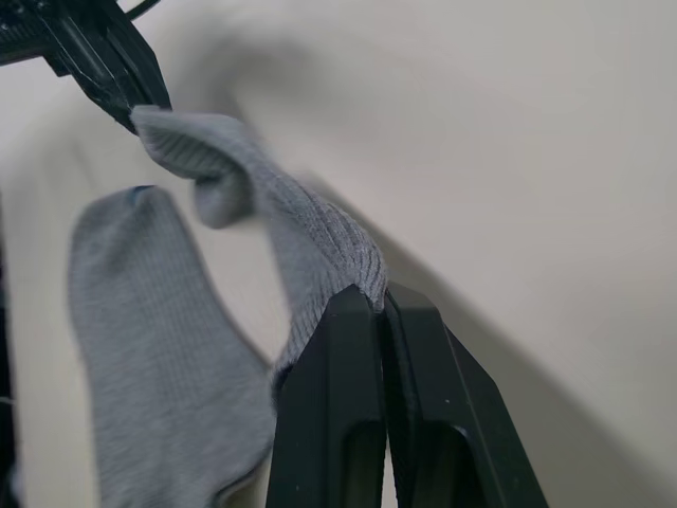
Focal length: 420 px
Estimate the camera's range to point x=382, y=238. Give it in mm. 150
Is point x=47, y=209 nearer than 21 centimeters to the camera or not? No.
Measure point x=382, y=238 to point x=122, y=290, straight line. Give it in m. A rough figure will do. 0.14
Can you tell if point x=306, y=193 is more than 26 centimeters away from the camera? No.
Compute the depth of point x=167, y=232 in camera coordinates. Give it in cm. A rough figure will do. 21
